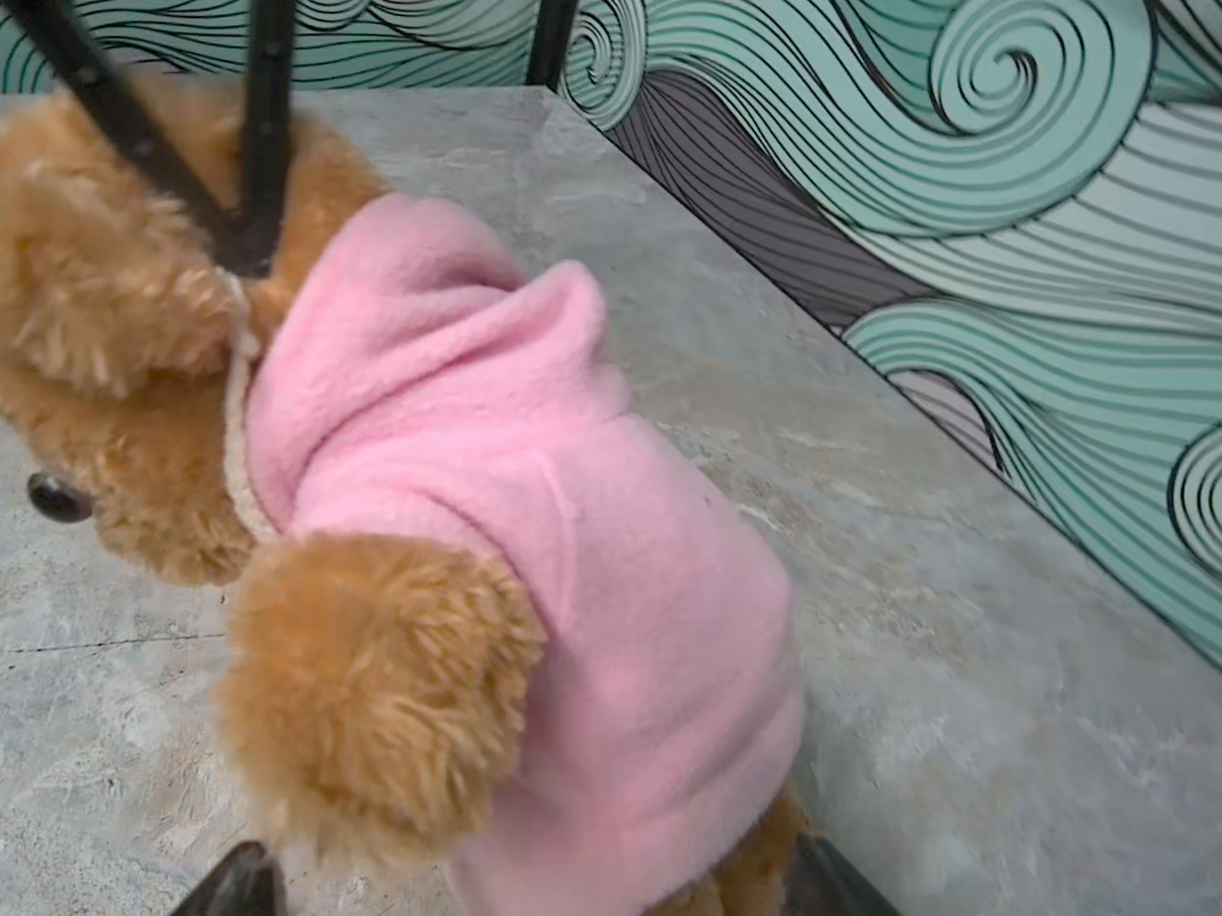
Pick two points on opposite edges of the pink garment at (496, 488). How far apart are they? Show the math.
Actual size ≈ 15.9 cm
Opposite edges: (357, 214), (695, 877)
Size in the image = sqrt((695 - 357)^2 + (877 - 214)^2) = 744 px
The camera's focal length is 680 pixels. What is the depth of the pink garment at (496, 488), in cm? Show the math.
Depth = focal length * actual size / size in the image = 680 * 15.9 / 744 = 14.5 cm
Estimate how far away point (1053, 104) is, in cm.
44.8
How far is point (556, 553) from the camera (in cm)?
14.0
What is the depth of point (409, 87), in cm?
71.5
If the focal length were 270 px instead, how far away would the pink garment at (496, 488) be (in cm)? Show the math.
Depth = focal length * actual size / size in the image = 270 * 15.9 / 744 = 5.8 cm
